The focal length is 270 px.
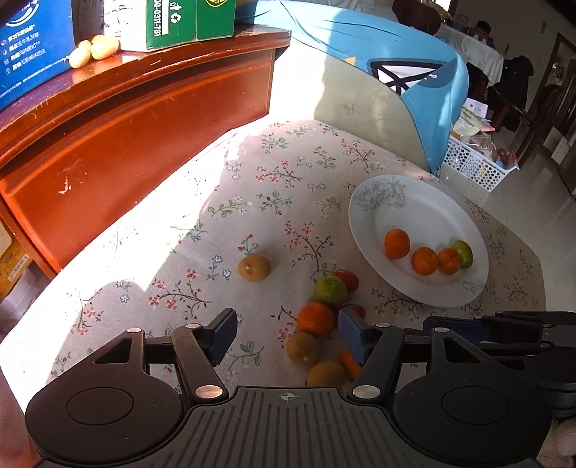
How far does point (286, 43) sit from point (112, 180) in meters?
0.34

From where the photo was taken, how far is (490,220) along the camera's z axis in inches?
13.94

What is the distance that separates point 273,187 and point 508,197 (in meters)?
1.45

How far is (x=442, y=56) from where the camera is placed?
0.26 m

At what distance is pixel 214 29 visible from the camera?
0.22 metres

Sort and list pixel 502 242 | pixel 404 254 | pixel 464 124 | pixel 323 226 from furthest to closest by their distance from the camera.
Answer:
pixel 464 124
pixel 502 242
pixel 323 226
pixel 404 254

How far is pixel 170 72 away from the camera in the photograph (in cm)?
23.0

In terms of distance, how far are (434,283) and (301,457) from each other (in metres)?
0.28

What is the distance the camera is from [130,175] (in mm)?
267

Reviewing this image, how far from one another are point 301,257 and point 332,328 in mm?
80

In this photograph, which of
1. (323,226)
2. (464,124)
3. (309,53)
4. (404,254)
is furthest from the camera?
(464,124)

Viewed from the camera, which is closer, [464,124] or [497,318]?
[497,318]

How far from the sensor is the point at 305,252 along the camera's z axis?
0.903ft

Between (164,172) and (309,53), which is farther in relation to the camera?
(309,53)

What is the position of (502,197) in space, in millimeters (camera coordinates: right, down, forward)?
(1104, -264, 1051)

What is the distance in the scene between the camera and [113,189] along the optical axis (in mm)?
253

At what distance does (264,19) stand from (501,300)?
577mm

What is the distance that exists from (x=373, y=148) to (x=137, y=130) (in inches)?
13.55

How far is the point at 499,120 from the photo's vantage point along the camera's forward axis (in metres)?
1.31

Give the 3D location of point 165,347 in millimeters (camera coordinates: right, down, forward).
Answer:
(-46, 37, 88)

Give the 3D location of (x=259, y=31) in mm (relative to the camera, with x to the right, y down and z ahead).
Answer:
(-43, -316, 295)

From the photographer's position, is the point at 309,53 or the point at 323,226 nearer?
the point at 323,226

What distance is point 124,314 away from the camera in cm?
20.8
